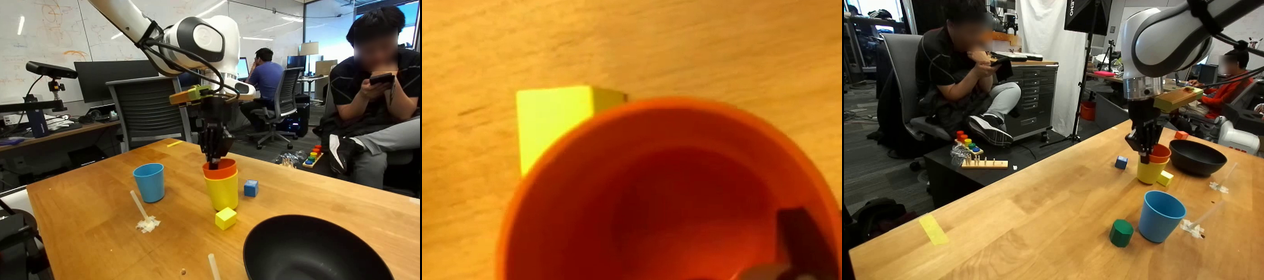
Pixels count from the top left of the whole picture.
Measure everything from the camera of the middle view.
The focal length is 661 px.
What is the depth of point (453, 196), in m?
0.27
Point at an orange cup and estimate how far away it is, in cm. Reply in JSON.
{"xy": [668, 209], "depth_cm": 21.4}
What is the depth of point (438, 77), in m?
0.27
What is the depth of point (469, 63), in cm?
26.5
